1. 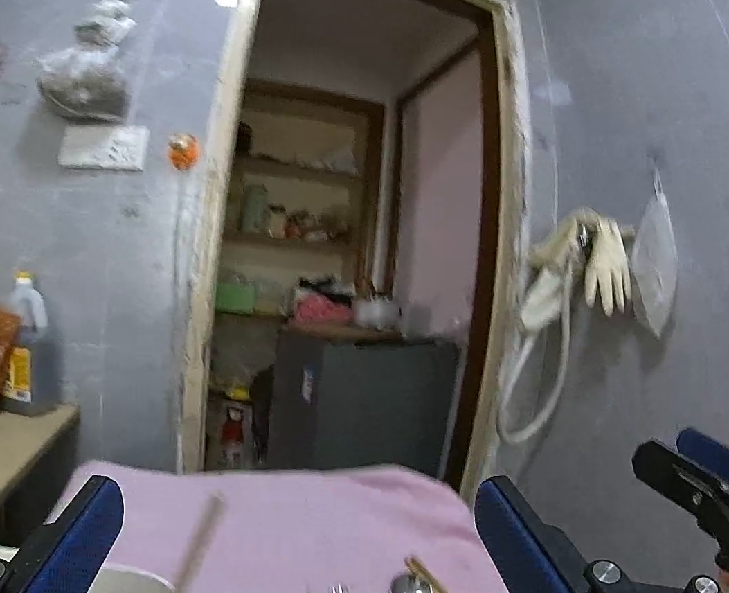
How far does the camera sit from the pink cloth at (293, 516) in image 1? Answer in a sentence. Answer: The camera's distance to the pink cloth at (293, 516) in image 1 comes out to 0.42 m.
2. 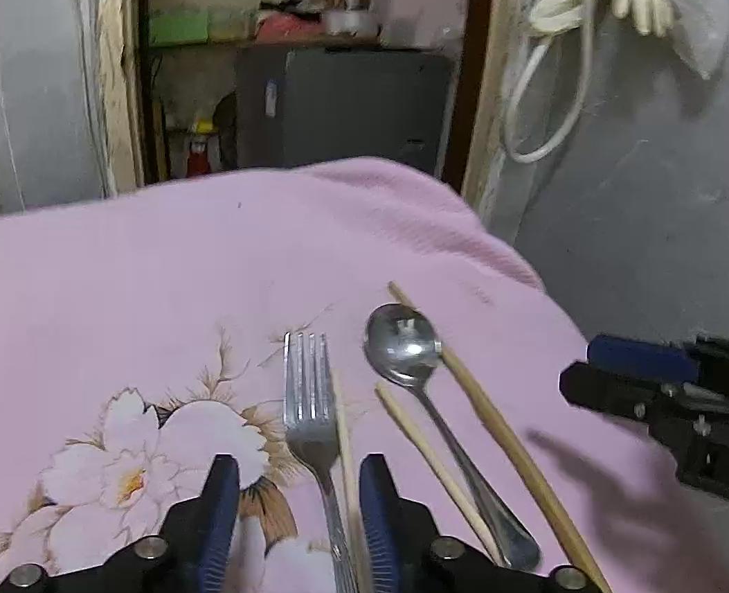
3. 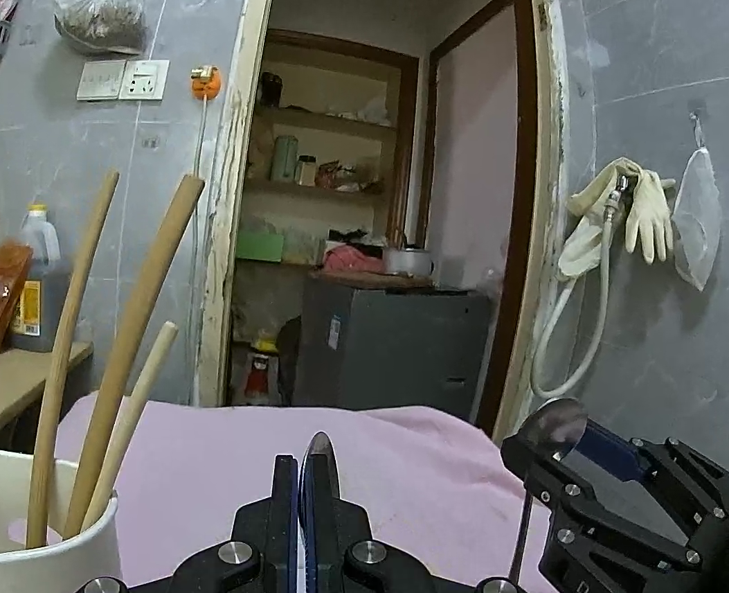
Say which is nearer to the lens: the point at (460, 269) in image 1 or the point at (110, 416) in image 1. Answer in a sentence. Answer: Looking at the point at (460, 269) in image 1 and the point at (110, 416) in image 1, the camera sits closer to the point at (110, 416) in image 1.
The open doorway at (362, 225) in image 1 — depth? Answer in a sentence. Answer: The depth of the open doorway at (362, 225) in image 1 is 2.21 m.
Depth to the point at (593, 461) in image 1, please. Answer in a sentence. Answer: From where the picture was taken, the point at (593, 461) in image 1 is about 0.81 m away.
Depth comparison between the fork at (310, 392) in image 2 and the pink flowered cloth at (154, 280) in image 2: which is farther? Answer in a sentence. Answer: Between the pink flowered cloth at (154, 280) in image 2 and the fork at (310, 392) in image 2, the one that lies farther from the camera is the pink flowered cloth.
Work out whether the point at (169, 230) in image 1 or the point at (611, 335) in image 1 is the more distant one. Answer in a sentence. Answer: Of the point at (169, 230) in image 1 and the point at (611, 335) in image 1, the one farther from the camera is the point at (611, 335) in image 1.
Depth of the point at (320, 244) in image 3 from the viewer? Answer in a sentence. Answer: Looking through the camera, the point at (320, 244) in image 3 is about 2.05 m away.
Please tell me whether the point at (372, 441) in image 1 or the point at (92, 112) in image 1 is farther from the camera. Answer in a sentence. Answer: Ranking the point at (372, 441) in image 1 and the point at (92, 112) in image 1 by depth, the farther comes out as the point at (372, 441) in image 1.
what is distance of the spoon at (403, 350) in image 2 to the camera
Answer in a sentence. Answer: The depth of the spoon at (403, 350) in image 2 is 0.22 m.
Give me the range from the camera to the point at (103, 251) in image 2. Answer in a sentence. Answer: The depth of the point at (103, 251) in image 2 is 0.26 m.
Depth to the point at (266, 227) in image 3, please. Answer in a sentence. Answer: The point at (266, 227) in image 3 sits 2.04 m from the camera.
